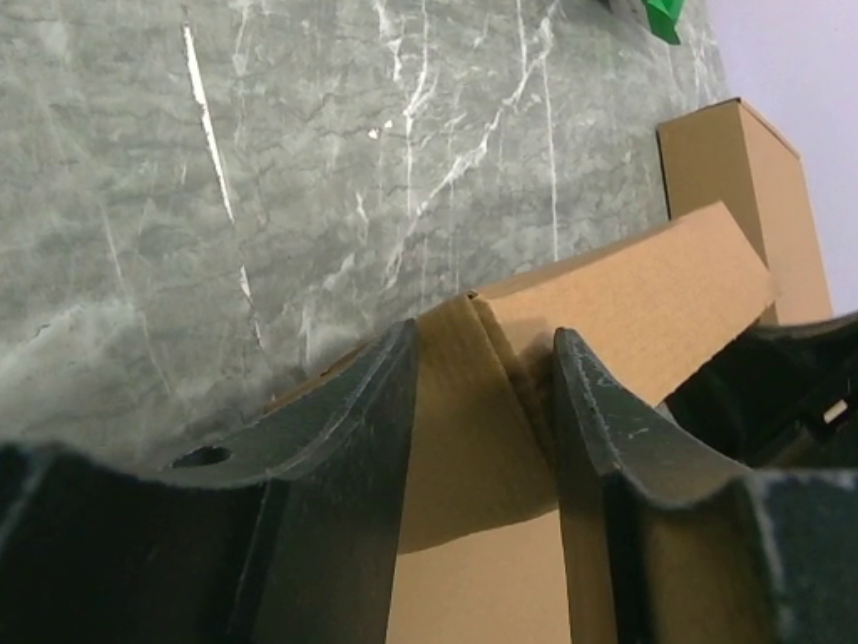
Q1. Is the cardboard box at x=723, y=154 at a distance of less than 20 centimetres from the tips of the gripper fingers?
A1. no

